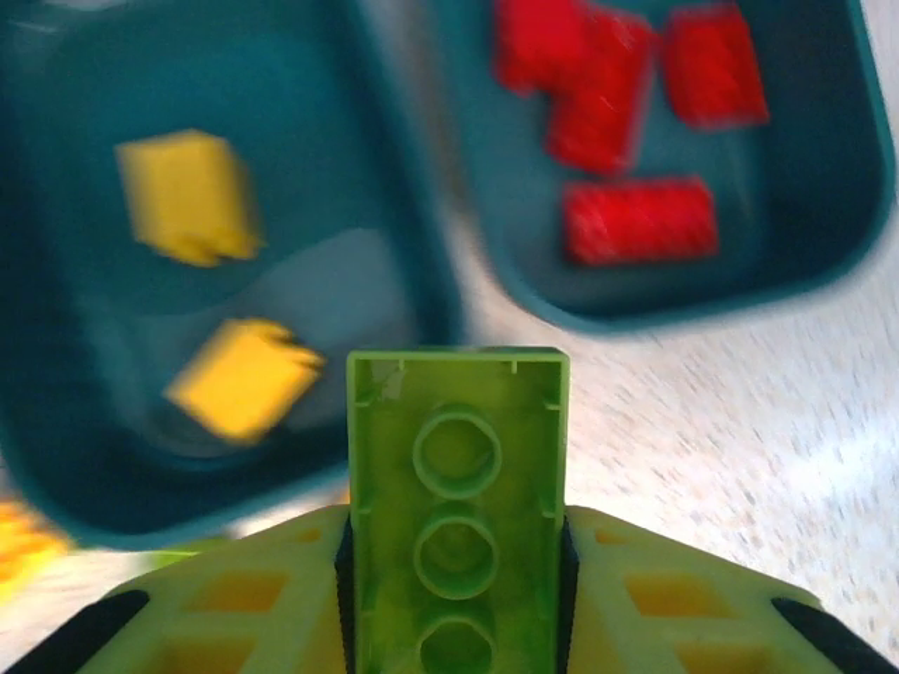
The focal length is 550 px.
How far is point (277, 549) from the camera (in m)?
0.073
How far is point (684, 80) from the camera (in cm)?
24.8
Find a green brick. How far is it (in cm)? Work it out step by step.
Position in the image: (457, 431)
Endpoints: (351, 511), (563, 511)
Apparent size = 563 − 351 = 212 px
Physical size ≈ 3.0 cm
Depth = focal length × physical size / apparent size = 550 × 3.0 / 212 = 7.8 cm
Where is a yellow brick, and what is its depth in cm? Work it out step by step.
Position in the image: (247, 375)
Endpoints: (206, 426), (288, 330)
Apparent size = √((288 − 206)² + (426 − 330)²) = 126 px
Physical size ≈ 4.8 cm
Depth = focal length × physical size / apparent size = 550 × 4.8 / 126 = 21.0 cm
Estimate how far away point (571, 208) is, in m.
0.242
